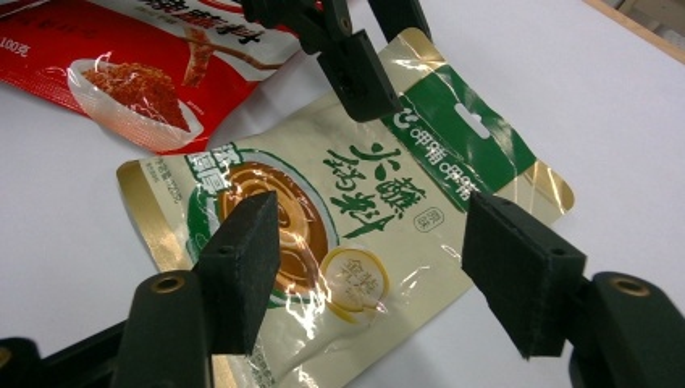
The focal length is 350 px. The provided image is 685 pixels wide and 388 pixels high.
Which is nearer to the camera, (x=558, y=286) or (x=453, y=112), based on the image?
(x=558, y=286)

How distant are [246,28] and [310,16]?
108 millimetres

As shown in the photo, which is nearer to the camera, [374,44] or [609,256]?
[609,256]

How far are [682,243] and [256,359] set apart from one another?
22.8 cm

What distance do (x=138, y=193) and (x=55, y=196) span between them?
0.126 feet

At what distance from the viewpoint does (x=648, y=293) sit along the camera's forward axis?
0.062 meters

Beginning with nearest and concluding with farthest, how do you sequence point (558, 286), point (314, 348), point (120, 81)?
point (558, 286), point (314, 348), point (120, 81)

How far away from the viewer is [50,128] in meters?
0.166

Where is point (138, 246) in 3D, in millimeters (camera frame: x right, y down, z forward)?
(-83, 22, 142)

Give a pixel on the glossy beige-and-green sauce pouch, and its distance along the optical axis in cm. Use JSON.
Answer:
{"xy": [348, 210], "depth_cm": 15.4}

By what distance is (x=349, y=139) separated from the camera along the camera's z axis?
18.1 cm

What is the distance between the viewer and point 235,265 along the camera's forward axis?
0.068 m

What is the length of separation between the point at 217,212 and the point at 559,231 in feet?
0.550

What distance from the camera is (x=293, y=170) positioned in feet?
0.504

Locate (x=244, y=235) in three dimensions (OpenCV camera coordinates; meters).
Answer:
(-0.021, 0.009, 0.075)

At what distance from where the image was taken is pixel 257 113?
19.2cm

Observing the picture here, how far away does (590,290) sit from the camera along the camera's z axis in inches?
2.57

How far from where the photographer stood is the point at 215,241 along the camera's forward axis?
73 mm
